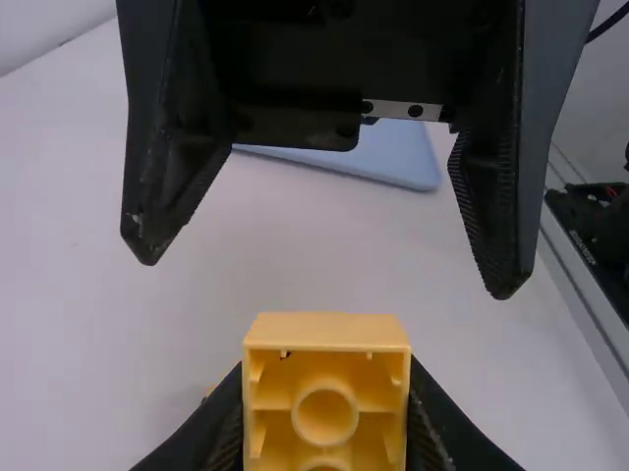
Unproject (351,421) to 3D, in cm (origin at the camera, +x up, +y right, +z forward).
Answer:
(-3.4, 0.5, 7.2)

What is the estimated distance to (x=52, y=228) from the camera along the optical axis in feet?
1.031

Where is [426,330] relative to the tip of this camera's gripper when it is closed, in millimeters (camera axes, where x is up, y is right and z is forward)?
(-43, 88, 232)

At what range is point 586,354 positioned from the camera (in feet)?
1.143

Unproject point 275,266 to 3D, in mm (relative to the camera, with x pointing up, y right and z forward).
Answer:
(-24, -42, 341)

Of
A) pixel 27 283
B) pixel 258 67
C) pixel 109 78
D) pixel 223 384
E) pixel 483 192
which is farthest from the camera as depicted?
pixel 109 78

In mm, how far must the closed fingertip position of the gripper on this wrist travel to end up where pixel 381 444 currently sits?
22

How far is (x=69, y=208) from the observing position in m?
0.334

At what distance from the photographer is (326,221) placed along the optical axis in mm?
404

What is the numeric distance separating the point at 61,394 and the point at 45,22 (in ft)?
1.892

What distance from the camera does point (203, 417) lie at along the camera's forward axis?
0.211 ft

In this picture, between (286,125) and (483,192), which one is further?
(286,125)

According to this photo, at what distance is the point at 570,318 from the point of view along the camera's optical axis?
0.380 metres

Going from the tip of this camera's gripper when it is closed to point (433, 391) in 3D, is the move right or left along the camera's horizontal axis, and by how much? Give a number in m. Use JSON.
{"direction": "right", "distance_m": 0.021}

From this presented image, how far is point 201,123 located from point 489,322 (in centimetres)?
32.1

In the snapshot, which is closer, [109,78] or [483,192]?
[483,192]

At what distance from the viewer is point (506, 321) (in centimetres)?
35.7

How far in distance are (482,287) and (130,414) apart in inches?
12.68

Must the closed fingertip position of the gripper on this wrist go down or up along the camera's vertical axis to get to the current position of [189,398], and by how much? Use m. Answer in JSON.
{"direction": "down", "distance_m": 0.067}

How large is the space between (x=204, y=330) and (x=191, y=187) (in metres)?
0.192

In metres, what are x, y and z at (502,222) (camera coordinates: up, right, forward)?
(0.004, 0.042, 0.088)

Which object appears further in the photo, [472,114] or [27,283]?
[27,283]

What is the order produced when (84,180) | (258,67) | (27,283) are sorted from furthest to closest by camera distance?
(84,180)
(27,283)
(258,67)

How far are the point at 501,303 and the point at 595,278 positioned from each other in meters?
0.093

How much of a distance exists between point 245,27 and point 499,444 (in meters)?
0.297

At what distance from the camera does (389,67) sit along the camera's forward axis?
131 millimetres

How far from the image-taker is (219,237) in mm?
351
